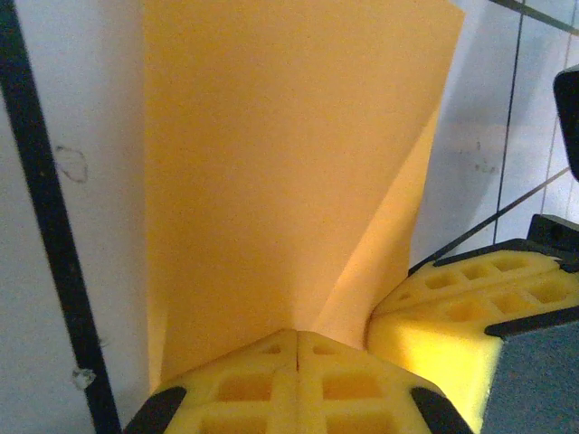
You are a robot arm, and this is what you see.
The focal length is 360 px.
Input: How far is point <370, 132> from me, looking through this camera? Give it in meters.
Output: 0.101
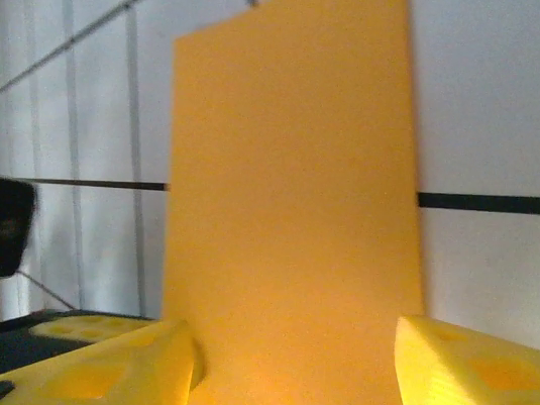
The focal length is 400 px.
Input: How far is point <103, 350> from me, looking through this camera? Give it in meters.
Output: 0.076
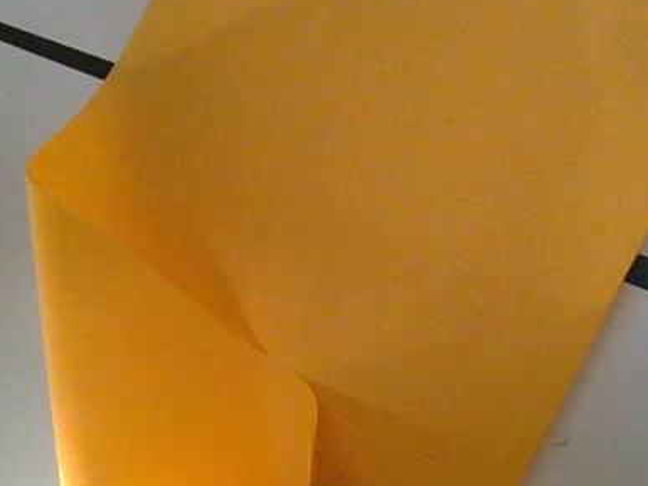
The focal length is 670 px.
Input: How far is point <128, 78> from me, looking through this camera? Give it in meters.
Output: 0.129
